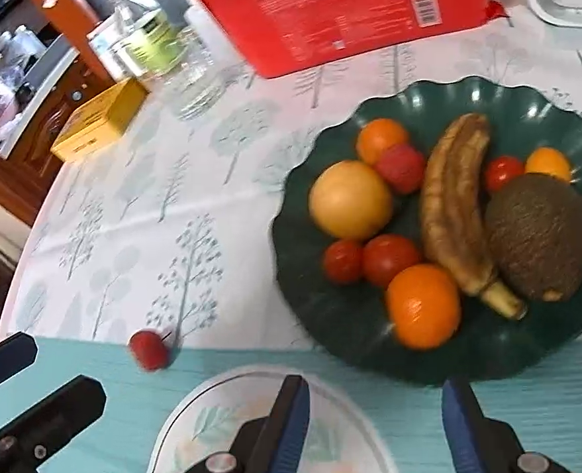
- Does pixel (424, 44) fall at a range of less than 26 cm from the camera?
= No.
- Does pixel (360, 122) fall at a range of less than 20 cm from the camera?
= No.
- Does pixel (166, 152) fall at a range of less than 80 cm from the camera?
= Yes.
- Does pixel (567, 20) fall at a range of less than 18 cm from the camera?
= No.
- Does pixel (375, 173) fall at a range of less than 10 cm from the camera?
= No.
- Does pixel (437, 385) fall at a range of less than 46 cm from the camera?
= Yes.
